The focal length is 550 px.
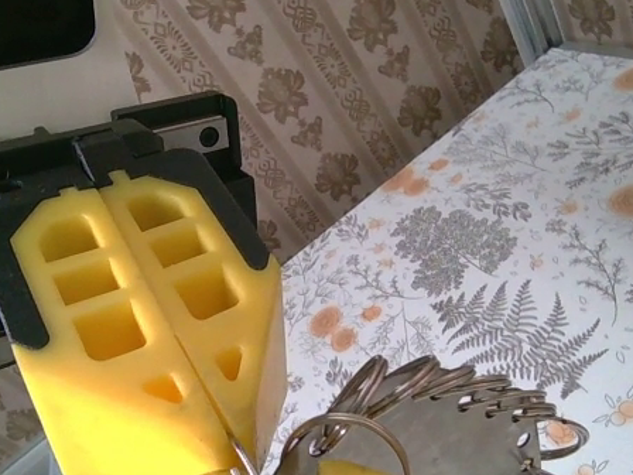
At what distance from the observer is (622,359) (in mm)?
397

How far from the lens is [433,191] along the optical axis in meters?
0.655

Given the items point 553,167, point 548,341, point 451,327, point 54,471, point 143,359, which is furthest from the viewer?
point 54,471

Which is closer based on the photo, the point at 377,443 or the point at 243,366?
the point at 243,366

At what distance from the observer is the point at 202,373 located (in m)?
0.090

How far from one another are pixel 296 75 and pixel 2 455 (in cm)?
67.5

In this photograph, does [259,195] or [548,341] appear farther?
[259,195]

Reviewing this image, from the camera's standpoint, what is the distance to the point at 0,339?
0.462 feet

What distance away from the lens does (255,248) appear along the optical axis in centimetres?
11.2

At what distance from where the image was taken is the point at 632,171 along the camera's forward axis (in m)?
0.517

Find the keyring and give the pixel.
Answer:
[482,400]

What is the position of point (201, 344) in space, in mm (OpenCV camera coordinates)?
(-20, 19, 94)

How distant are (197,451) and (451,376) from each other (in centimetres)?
7.6

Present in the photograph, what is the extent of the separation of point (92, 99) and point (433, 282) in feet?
1.485

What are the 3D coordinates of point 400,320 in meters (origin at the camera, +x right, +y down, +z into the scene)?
(0.080, 0.081, 0.538)

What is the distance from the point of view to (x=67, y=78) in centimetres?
13.1

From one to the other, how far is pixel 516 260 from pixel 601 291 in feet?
0.274

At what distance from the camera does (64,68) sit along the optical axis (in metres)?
0.129
